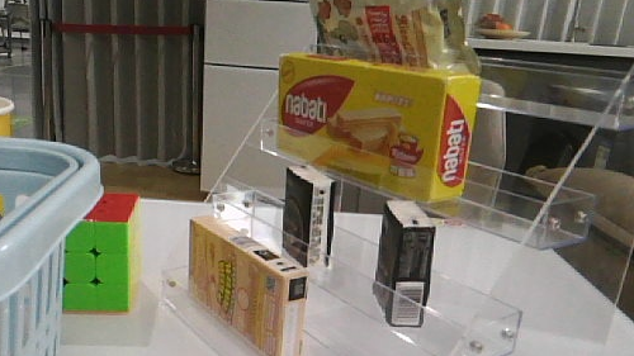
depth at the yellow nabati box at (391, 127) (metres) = 0.476
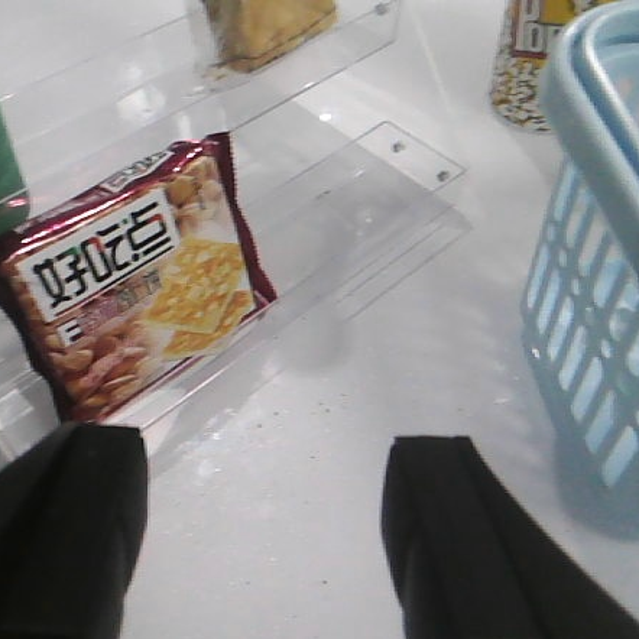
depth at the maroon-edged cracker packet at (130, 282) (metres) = 0.362
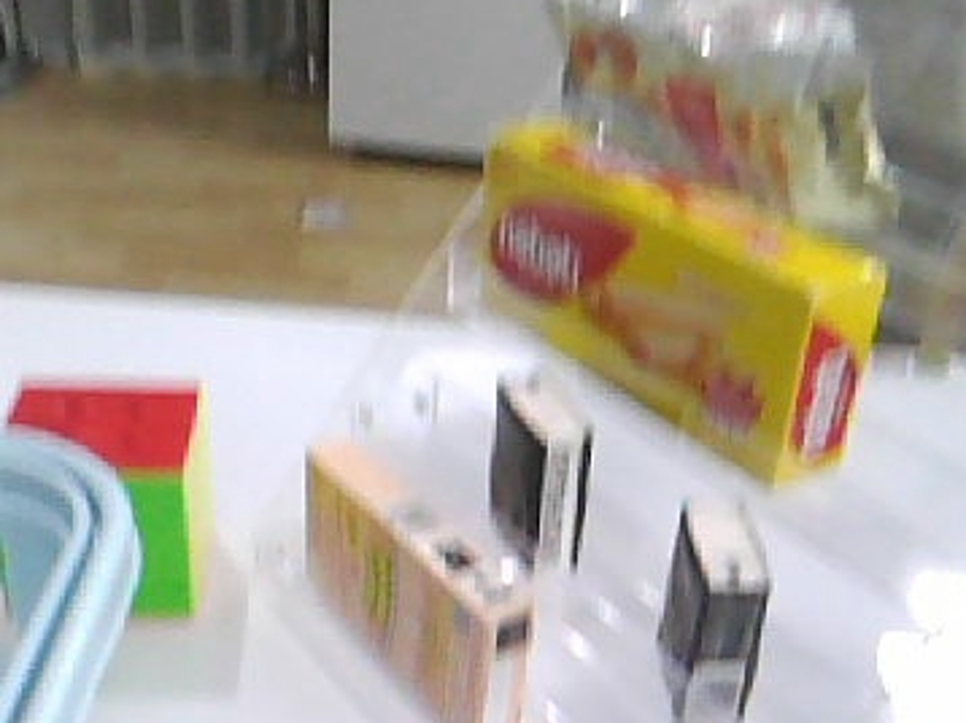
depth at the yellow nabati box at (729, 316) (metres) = 0.487
